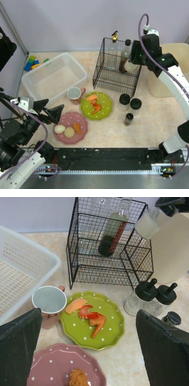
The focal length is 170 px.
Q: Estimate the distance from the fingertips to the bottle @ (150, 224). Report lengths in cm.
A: 40.5 cm
